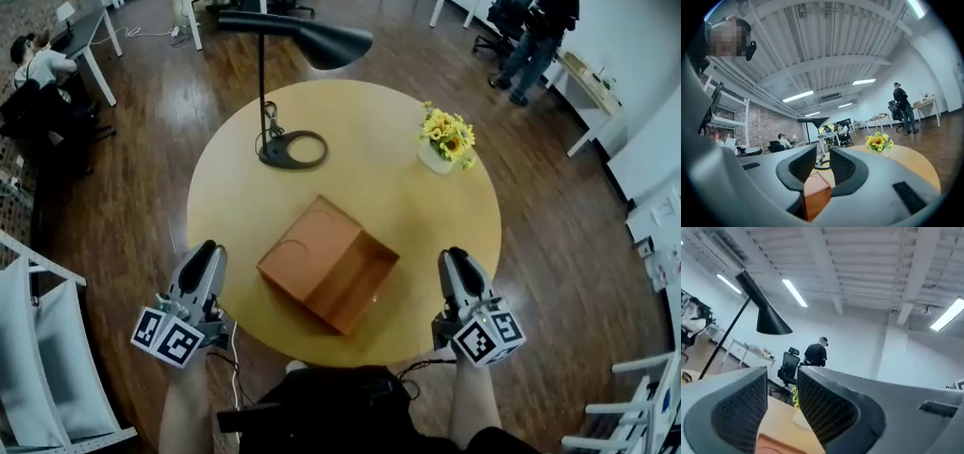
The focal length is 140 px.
Of point (721, 326) and point (775, 253), the one farther from the camera is point (721, 326).
Of point (729, 284) and point (746, 234), the one farther from the camera is point (729, 284).
In this image, the depth of point (850, 273) is roughly 2.71m.
From where the picture was taken, point (705, 240) is about 2.15m away.
The camera is separated from point (744, 244) by 2.22m.
The distance from point (746, 234) to point (850, 273) is 2.37m.
